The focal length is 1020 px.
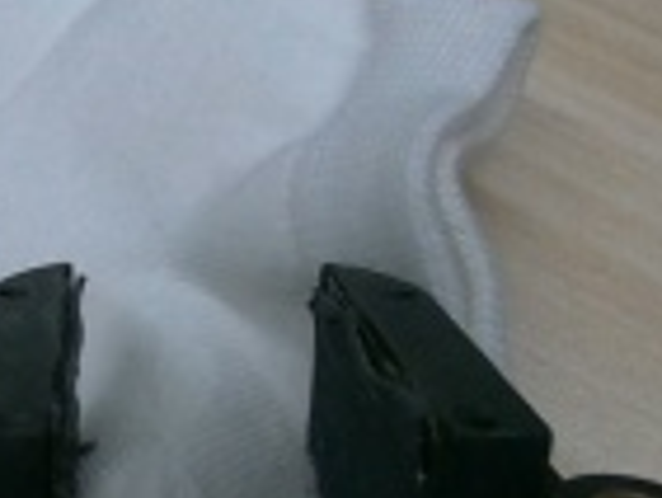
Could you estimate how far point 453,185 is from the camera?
0.341 feet

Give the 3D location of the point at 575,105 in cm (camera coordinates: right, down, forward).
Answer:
(3.0, -1.8, 14.4)

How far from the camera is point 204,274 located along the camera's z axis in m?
0.104

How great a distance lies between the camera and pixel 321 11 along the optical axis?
119mm

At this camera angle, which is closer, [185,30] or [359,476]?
[359,476]

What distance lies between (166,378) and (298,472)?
1.5 centimetres

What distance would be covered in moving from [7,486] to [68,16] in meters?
0.080

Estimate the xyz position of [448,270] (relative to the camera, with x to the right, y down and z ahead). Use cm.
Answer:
(1.0, 0.2, 10.0)

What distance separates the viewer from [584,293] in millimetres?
129

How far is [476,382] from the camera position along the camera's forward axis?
0.079 metres

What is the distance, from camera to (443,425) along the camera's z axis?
7.3cm

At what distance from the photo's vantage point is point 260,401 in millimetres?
96

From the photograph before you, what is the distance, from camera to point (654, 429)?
12.1cm

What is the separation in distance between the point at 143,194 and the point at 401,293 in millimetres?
33

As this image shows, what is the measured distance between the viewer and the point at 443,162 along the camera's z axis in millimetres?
105

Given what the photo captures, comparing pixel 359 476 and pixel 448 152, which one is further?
pixel 448 152

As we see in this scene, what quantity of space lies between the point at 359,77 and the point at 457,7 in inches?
0.47

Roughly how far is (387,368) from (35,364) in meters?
0.027

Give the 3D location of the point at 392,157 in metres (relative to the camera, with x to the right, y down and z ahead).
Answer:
(0.005, -0.009, 0.104)

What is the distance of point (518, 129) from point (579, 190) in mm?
11
